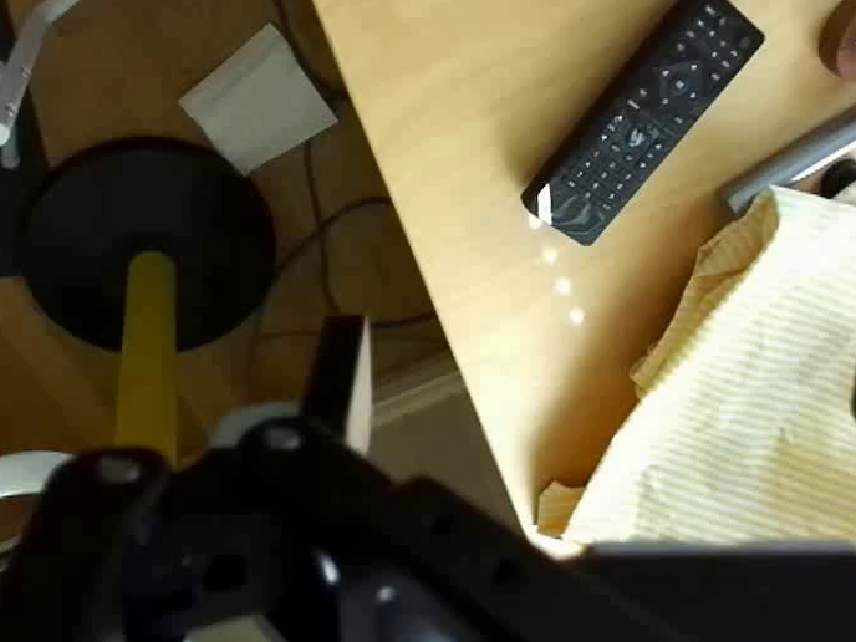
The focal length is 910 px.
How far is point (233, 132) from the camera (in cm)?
132.7
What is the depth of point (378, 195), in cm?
147.1
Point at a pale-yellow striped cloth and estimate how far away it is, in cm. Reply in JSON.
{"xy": [742, 460], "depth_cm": 70.5}
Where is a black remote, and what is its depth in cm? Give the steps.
Position in the image: (692, 56)
Edge pixels: (553, 226), (733, 6)
Span in pixels = sqrt((733 - 553)^2 + (226 - 6)^2) = 284 px
Physical span: about 15.9 cm
Depth = focal length * physical span / span in pixels = 910 * 15.9 / 284 = 50.9 cm
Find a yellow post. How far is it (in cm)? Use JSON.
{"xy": [144, 408], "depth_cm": 105.8}
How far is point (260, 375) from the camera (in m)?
1.577
